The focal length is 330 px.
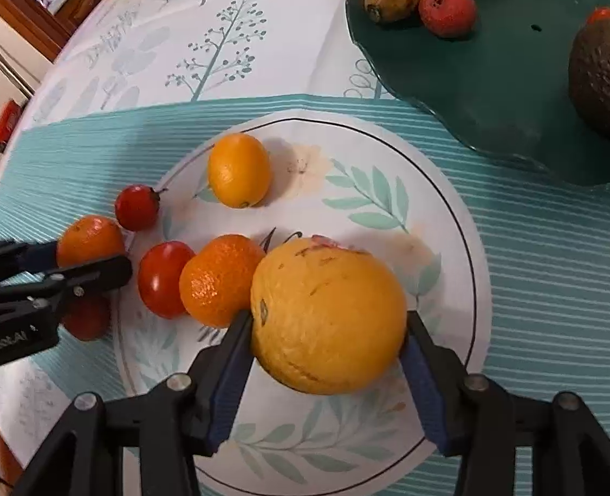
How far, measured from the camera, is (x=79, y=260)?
0.15 metres

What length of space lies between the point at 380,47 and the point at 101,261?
0.593 ft

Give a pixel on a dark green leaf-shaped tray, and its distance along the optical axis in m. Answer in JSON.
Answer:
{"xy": [504, 87], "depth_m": 0.133}

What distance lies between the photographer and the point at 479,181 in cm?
13.2

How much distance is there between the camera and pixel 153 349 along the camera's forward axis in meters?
0.16

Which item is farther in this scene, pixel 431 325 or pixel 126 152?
pixel 126 152

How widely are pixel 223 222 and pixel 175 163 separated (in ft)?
0.20

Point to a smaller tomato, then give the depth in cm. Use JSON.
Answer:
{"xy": [137, 207], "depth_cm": 16.8}

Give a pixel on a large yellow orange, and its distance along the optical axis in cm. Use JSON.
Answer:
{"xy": [328, 315], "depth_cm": 9.4}

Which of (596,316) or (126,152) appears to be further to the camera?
(126,152)

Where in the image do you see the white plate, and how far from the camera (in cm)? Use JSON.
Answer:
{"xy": [369, 205], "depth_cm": 14.6}

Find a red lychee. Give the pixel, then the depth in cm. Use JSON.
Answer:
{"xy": [446, 10], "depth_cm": 12.9}

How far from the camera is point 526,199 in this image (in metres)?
0.12

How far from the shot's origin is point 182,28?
0.25 m

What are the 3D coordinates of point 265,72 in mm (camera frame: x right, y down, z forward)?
(-27, -112, 191)

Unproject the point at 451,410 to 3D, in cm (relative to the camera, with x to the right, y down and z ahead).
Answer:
(3.4, 4.0, 6.7)

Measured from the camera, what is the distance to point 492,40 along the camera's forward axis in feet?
0.46

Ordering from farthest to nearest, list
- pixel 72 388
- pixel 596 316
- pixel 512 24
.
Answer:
pixel 72 388, pixel 512 24, pixel 596 316

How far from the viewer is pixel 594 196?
0.11 metres

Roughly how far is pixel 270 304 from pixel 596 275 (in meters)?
0.14

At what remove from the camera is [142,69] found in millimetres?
248

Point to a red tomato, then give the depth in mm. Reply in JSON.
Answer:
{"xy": [163, 277], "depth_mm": 142}

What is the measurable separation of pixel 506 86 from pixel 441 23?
0.05m
